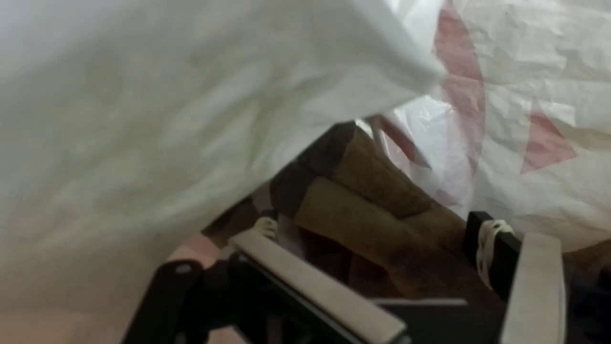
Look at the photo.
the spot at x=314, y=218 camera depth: 151 millimetres
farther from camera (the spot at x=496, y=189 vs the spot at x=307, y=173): The spot at x=496, y=189
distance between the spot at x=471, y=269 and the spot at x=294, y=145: 96 millimetres
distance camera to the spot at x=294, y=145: 147 millimetres
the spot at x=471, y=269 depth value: 156 millimetres
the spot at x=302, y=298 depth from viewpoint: 86 millimetres
